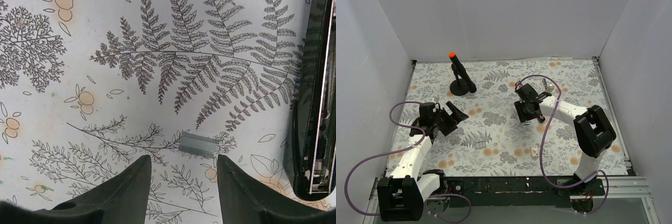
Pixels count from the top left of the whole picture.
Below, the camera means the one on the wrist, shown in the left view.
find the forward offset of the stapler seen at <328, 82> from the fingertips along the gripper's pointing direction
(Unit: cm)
Around 2.2 centimeters
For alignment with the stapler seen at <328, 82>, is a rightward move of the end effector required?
Yes
